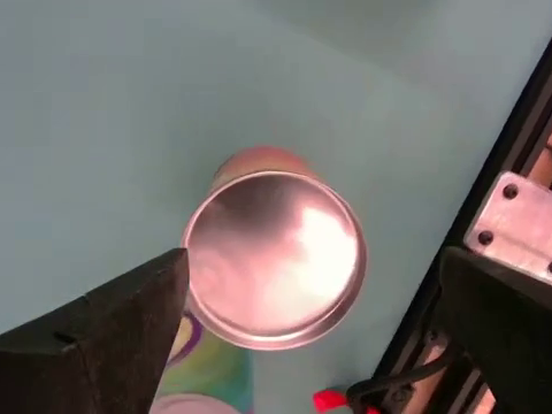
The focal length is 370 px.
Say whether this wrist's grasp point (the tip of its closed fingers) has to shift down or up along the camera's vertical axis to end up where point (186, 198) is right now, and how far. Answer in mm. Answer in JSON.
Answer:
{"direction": "up", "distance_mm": 23}

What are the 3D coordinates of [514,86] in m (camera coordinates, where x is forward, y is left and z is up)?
(0.216, -0.141, 0.071)

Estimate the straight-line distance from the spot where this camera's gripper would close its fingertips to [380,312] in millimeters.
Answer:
158

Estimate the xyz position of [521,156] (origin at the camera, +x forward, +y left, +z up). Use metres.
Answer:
(0.218, -0.146, 0.030)

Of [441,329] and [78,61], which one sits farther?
[441,329]

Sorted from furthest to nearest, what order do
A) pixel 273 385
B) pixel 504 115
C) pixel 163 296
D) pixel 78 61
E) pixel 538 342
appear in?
pixel 273 385
pixel 504 115
pixel 78 61
pixel 163 296
pixel 538 342

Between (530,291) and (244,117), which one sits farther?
(244,117)

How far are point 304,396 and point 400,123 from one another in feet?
0.63

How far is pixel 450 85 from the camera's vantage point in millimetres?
214

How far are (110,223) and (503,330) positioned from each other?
7.94 inches

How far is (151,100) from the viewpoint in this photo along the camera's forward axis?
205 mm

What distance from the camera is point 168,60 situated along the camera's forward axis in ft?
0.66

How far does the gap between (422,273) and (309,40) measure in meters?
0.16

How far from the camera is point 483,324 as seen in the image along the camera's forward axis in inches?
3.43

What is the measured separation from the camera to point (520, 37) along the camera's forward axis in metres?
0.21

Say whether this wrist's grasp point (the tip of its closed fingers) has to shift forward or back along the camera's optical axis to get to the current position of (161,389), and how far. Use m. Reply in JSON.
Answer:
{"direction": "forward", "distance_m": 0.056}

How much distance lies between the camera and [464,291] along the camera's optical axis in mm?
95

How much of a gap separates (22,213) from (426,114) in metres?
0.24

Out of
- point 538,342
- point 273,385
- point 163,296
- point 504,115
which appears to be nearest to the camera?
point 538,342

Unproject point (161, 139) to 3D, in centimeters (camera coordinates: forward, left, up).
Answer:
(21.1, 6.3, 3.7)

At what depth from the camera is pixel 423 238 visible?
23.6 cm

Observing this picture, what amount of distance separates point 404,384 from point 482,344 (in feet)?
0.56

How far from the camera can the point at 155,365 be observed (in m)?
0.09

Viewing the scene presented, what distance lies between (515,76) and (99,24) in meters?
0.23

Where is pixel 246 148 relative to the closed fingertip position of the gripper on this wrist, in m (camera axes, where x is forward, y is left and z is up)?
(0.104, 0.031, 0.051)

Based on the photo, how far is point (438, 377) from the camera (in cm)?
26.4
